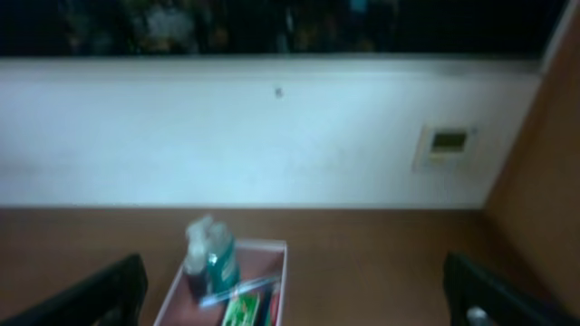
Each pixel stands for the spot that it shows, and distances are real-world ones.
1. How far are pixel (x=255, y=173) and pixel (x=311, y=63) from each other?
Straight-line distance, pixel (x=255, y=173) to pixel (x=311, y=63): 0.311 m.
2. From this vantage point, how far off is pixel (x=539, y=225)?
In camera coordinates, pixel (x=539, y=225) has a depth of 0.641 m.
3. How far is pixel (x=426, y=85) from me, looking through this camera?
Relative to the camera, pixel (x=426, y=85) sits at a depth of 0.638 m.
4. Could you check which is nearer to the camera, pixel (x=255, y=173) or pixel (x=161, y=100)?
Comparing pixel (x=255, y=173) and pixel (x=161, y=100), the smaller distance from the camera belongs to pixel (x=161, y=100).
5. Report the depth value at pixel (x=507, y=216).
The z-distance from the camera to pixel (x=507, y=216) is 0.735 m.
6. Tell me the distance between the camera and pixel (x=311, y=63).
Pixel (x=311, y=63) appears at a camera distance of 0.621 m.
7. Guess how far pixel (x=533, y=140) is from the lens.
The photo places pixel (x=533, y=140) at a depth of 0.656 m.
